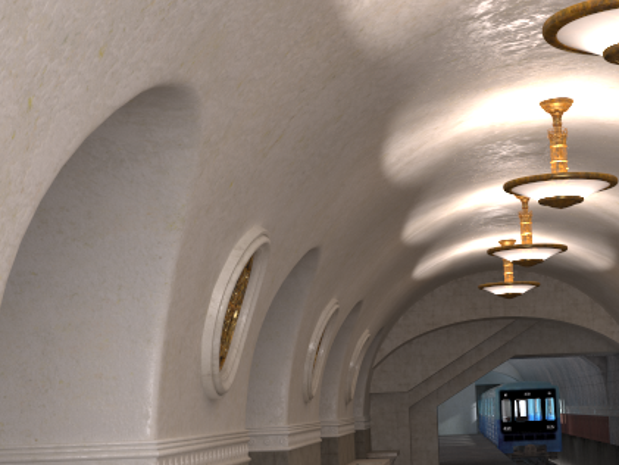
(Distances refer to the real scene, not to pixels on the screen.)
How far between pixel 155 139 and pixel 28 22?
2.46 metres

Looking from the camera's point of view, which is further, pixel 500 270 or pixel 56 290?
pixel 500 270

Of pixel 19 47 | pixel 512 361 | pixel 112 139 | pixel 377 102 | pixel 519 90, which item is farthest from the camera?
pixel 512 361

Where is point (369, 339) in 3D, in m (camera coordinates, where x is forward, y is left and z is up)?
(22.32, -1.04, -1.83)

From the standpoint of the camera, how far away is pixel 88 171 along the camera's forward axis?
6.89m

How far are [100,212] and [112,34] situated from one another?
2.31m

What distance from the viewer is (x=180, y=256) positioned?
7.29 m

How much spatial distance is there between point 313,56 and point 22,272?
6.62 feet

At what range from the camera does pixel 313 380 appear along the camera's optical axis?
15.2 m

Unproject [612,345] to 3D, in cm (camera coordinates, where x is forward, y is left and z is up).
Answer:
(2769, -653, -242)

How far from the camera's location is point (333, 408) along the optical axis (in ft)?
62.9

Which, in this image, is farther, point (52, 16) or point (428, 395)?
point (428, 395)

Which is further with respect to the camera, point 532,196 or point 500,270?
point 500,270

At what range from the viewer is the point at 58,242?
7219 mm

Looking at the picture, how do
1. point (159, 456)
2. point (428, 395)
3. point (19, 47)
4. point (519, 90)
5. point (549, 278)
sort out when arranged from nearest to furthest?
point (19, 47), point (159, 456), point (519, 90), point (549, 278), point (428, 395)

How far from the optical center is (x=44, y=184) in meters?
4.90

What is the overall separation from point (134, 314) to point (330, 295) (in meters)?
7.21

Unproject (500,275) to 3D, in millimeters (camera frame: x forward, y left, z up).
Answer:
(25677, -3790, -859)

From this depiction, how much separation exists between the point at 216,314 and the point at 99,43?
3.81m

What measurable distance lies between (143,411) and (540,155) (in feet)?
25.2

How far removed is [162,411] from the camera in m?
7.49

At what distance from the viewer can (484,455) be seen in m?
34.9

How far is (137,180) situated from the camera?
6.92 meters
